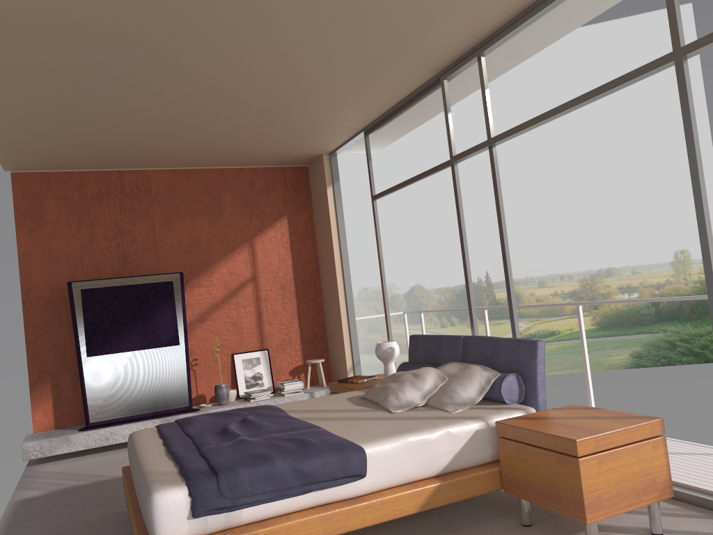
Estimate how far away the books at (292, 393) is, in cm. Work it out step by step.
Edge pixels: (279, 393), (303, 391)
Actual span ≈ 29.3 cm
Span in pixels = √((303 − 279)² + (393 − 391)²) = 24 px
Focal length ≈ 620 px
Distance from the camera = focal length × actual span ÷ span in pixels = 620 × 29.3 ÷ 24 = 756.9 cm
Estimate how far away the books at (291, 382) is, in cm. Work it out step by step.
Edge pixels: (276, 383), (303, 383)
Actual span ≈ 32.7 cm
Span in pixels = 303 − 276 = 27 px
Distance from the camera = focal length × actual span ÷ span in pixels = 620 × 32.7 ÷ 27 = 750.9 cm
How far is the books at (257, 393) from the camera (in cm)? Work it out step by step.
Edge pixels: (241, 396), (272, 391)
Actual span ≈ 38.3 cm
Span in pixels = √((272 − 241)² + (396 − 391)²) = 31 px
Distance from the camera = focal length × actual span ÷ span in pixels = 620 × 38.3 ÷ 31 = 766.0 cm
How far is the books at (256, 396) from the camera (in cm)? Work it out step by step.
Edge pixels: (242, 398), (271, 394)
Actual span ≈ 35.8 cm
Span in pixels = √((271 − 242)² + (398 − 394)²) = 29 px
Distance from the camera = focal length × actual span ÷ span in pixels = 620 × 35.8 ÷ 29 = 765.4 cm
